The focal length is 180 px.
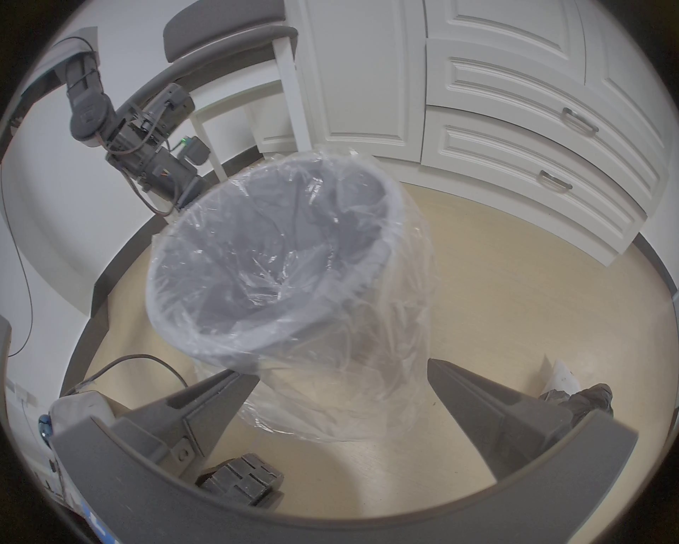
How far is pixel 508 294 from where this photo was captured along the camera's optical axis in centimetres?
29.8

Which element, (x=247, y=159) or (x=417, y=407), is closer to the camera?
(x=417, y=407)

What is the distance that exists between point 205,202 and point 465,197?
66.9cm

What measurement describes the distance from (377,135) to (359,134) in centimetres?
6.4

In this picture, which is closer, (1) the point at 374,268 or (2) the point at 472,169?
(1) the point at 374,268

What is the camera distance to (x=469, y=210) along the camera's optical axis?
0.47m

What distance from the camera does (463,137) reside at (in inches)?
14.36

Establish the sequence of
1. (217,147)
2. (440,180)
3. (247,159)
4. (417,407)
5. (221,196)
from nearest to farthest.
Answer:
(221,196) < (417,407) < (440,180) < (217,147) < (247,159)

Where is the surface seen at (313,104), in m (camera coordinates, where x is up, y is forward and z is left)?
(0.585, 0.499, 0.090)

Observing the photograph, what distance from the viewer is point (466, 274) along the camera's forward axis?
0.34m

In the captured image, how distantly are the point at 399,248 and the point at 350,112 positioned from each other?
61.9 cm

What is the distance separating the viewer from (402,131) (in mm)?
448

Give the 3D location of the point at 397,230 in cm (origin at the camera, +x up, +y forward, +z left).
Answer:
(2.5, 10.5, -3.5)

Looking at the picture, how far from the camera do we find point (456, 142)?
0.39m

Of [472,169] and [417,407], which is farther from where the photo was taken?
[472,169]

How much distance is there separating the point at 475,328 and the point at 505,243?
0.910 feet

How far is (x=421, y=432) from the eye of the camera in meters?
0.20

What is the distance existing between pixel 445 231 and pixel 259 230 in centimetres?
42.9

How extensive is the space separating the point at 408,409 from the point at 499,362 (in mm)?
178

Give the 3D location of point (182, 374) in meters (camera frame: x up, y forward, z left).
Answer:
(-0.217, 0.283, 0.335)

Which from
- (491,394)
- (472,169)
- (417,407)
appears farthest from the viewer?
(472,169)

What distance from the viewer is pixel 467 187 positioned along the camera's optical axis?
0.47 meters

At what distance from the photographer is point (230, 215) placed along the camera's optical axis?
0.672 feet
